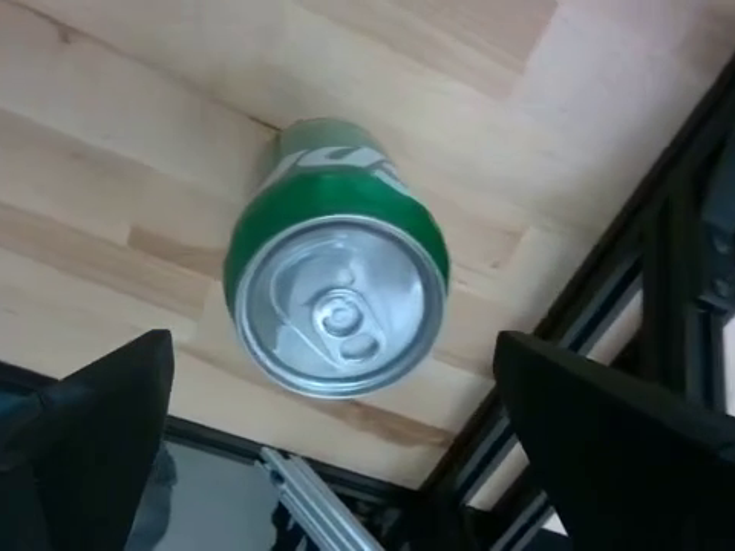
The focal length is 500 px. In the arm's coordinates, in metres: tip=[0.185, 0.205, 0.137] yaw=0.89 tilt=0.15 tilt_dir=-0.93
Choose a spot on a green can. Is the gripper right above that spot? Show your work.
Green can: pixel (339, 306)
Where the gripper would land: (345, 305)
Gap right in the picture ≈ -0.001 m
Gap up in the picture ≈ 0.000 m
Picture right, in the arm's axes = (cos(yaw), sin(yaw)) = (cos(0.89), sin(0.89)) = (0.629, 0.777)
Picture up, in the arm's axes = (-sin(yaw), cos(yaw)) = (-0.777, 0.629)
Move = gap right × picture right + gap up × picture up = -0.001 × (0.629, 0.777) + 0.000 × (-0.777, 0.629) = (-0.001, -0.001) m
Target = tip + move = (0.185, 0.205) + (-0.001, -0.001) = (0.184, 0.204) m
Distance to move = √((-0.001)² + (-0.001)²) = 0.001 m
Lined up (within 0.02 m)? 0.001 < 0.02, so yes
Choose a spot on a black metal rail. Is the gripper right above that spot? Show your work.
Black metal rail: pixel (686, 262)
Where the gripper would land: (345, 305)
Gap right in the picture ≈ 0.143 m
Gap up in the picture ≈ -0.024 m, after correcting for the viewing angle (in raw pixels, the point is above the landing spot)
Picture right, in the arm's axes = (cos(yaw), sin(yaw)) = (cos(0.89), sin(0.89)) = (0.629, 0.777)
Picture up, in the arm's axes = (-sin(yaw), cos(yaw)) = (-0.777, 0.629)
Move = gap right × picture right + gap up × picture up = 0.143 × (0.629, 0.777) + (-0.024) × (-0.777, 0.629) = (0.109, 0.096) m
Target = tip + move = (0.185, 0.205) + (0.109, 0.096) = (0.294, 0.301) m
Distance to move = √(0.109² + 0.096²) = 0.145 m
Lined up (within 0.02 m)? 0.145 ≥ 0.02, so no
